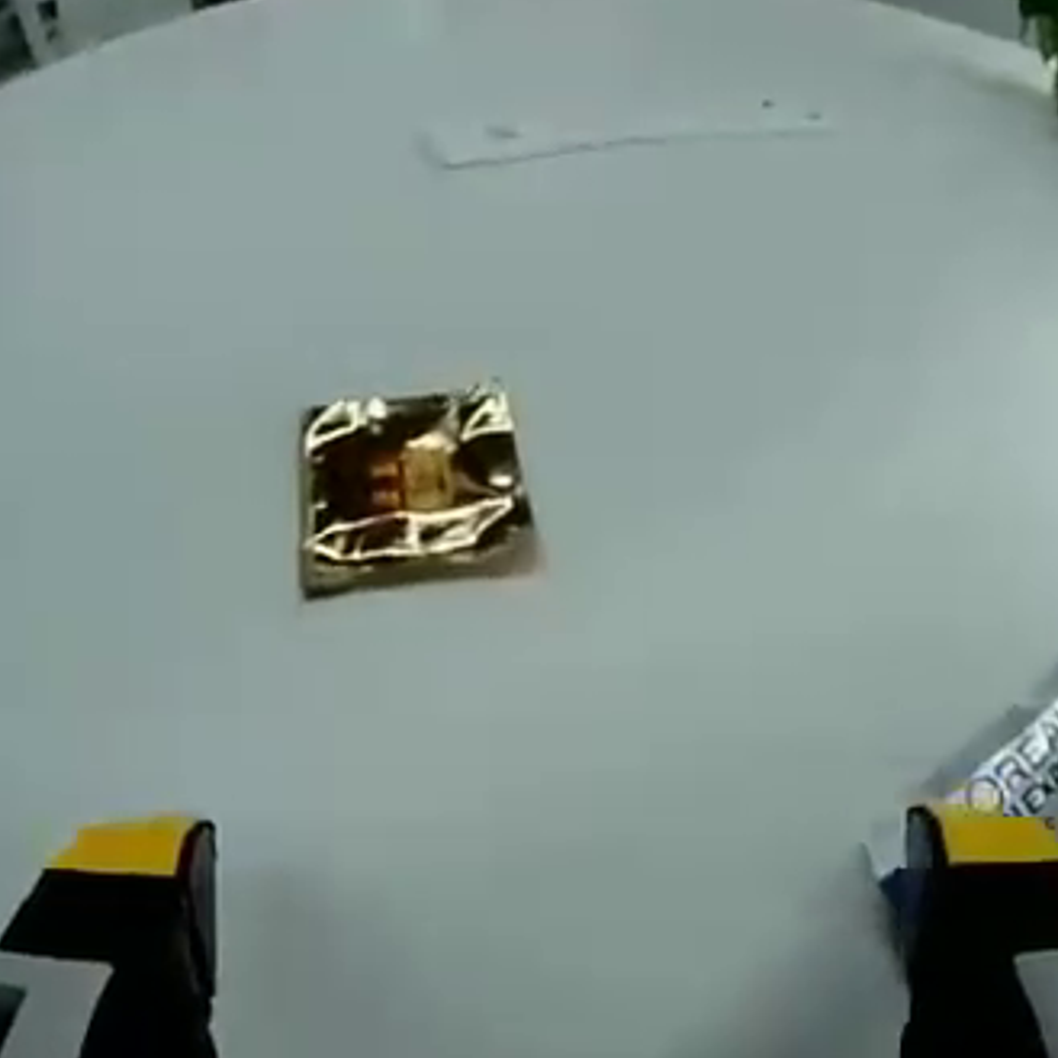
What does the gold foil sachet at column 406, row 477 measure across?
Something like 0.063m.
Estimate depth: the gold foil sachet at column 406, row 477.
Maybe 0.193m.
